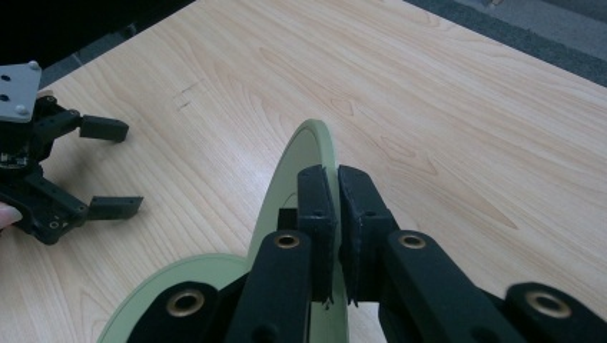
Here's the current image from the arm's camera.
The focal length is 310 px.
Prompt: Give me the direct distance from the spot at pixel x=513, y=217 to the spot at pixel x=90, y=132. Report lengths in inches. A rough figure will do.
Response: 15 in.

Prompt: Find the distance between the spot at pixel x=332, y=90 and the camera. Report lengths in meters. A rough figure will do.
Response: 0.33 m.

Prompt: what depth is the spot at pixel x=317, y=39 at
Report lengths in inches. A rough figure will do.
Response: 15 in.

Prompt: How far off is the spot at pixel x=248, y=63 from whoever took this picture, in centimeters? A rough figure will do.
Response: 37 cm.

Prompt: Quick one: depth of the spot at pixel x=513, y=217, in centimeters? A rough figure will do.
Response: 25 cm.

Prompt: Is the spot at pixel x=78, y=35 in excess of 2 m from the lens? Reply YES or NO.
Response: NO.

